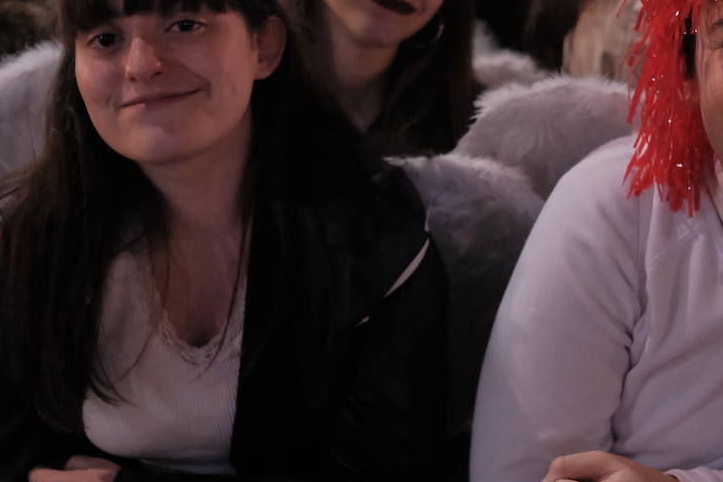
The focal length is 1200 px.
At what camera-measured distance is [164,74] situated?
1706 mm

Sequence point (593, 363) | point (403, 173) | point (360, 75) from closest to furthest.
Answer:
point (593, 363)
point (403, 173)
point (360, 75)

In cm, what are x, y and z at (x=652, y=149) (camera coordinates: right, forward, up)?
(38, 154, 12)

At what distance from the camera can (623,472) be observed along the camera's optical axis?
4.86 ft

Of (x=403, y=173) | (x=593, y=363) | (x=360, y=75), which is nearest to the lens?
(x=593, y=363)

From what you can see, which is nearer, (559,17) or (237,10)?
(237,10)

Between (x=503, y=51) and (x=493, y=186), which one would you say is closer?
(x=493, y=186)

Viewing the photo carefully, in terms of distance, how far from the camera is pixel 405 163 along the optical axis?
6.32 feet

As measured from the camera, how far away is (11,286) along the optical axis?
5.82 feet

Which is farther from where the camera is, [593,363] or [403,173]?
[403,173]

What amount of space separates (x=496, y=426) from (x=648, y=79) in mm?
506

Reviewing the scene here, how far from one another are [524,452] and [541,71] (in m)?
1.18

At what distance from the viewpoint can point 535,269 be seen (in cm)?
160

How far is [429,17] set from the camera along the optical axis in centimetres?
242

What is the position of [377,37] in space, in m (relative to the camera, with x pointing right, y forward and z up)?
(0.03, 2.38, 0.41)

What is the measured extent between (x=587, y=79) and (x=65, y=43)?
826 millimetres

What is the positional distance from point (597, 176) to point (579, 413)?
32 centimetres

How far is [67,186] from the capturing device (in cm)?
181

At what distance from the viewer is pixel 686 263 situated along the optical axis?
156 cm

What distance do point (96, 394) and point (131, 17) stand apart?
542 millimetres

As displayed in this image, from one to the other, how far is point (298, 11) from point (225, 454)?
1.05 m

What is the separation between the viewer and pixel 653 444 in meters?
1.61

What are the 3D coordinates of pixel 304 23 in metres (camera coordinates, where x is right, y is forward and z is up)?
(-0.12, 2.45, 0.45)
